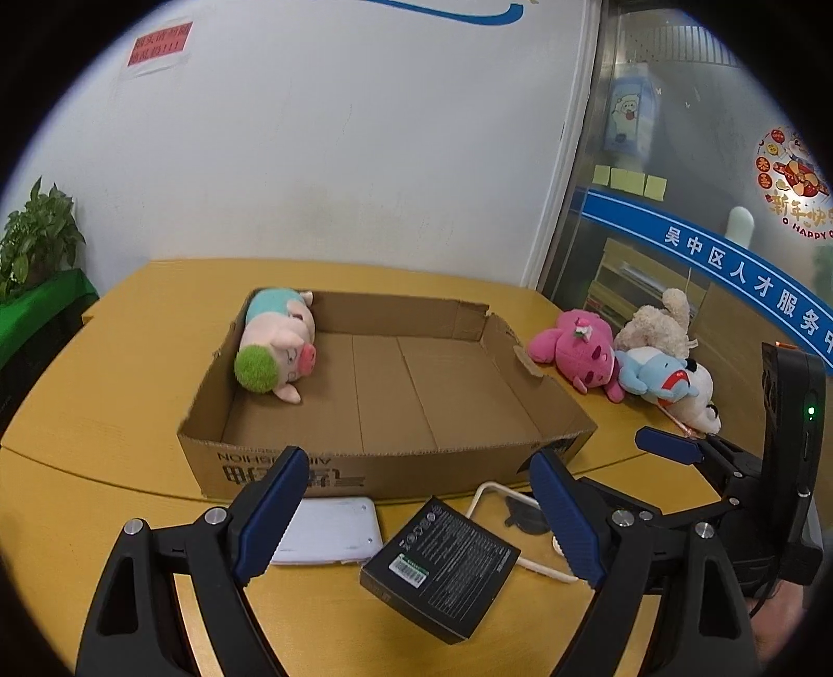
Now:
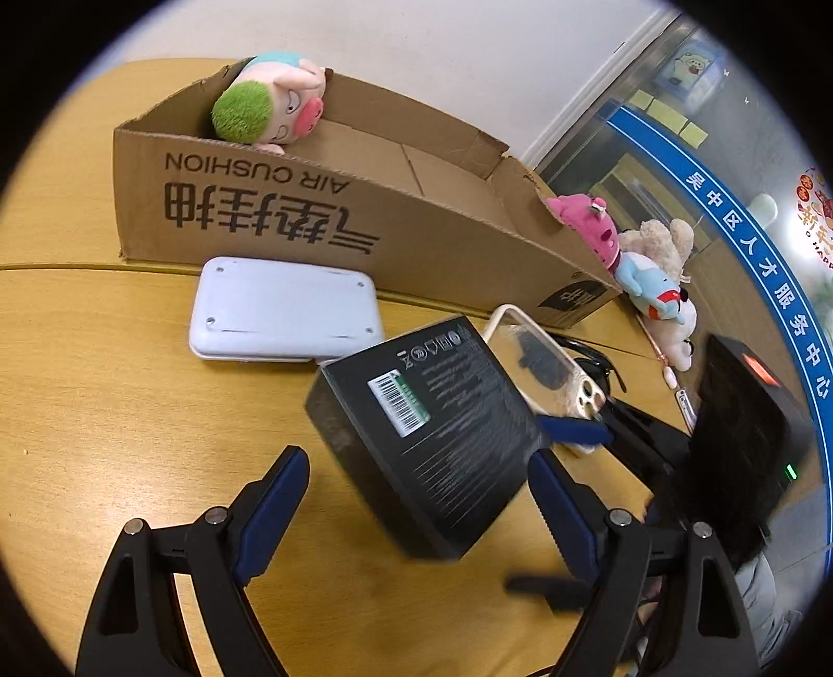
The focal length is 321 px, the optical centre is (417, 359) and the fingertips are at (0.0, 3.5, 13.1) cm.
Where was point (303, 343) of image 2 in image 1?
[329, 553]
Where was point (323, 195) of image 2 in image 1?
[318, 465]
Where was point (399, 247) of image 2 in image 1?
[381, 480]
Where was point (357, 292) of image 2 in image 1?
[361, 513]
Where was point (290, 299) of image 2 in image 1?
[317, 525]
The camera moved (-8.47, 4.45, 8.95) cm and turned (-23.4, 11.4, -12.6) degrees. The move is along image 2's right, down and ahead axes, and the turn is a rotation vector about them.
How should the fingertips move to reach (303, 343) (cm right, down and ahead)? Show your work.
Match in image 1: (329, 553)
Lens distortion: too large to triangulate
Depth ~ 14.6 cm
Right of the camera ~ -5.4 cm
Down from the camera ~ -0.8 cm
Offset = (right, down, depth) - fingertips = (-5.4, -0.8, 14.6) - (0.0, 3.5, 13.1) = (-5.4, -4.3, 1.5) cm
Would closing now pinch that exact spot? no
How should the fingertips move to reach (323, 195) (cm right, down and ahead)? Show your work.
Match in image 1: (318, 465)
Lens distortion: too large to triangulate
Depth ~ 13.4 cm
Right of the camera ~ -4.5 cm
Down from the camera ~ -7.9 cm
Offset = (right, down, depth) - fingertips = (-4.5, -7.9, 13.4) - (0.0, 3.5, 13.1) = (-4.5, -11.4, 0.3) cm
Would closing now pinch that exact spot? no
